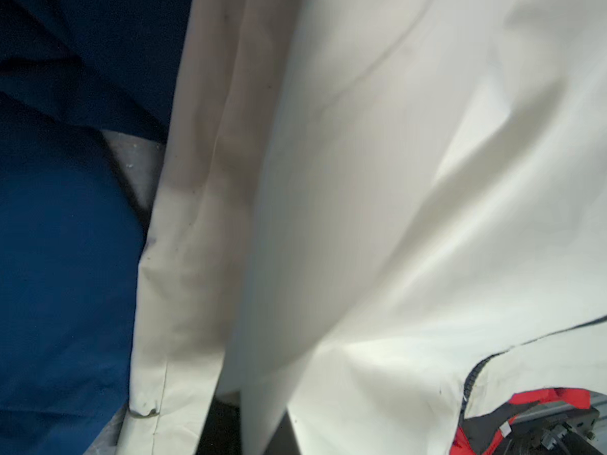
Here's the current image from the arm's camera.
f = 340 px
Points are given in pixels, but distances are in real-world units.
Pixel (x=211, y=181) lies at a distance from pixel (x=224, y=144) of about 1.5 centimeters.
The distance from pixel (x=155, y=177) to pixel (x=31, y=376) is 9.2 centimeters.
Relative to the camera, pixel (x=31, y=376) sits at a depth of 12.8 centimeters.
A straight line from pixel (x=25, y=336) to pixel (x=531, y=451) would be 58.0 centimeters long.
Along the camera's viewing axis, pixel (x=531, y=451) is 50.4 centimeters out.
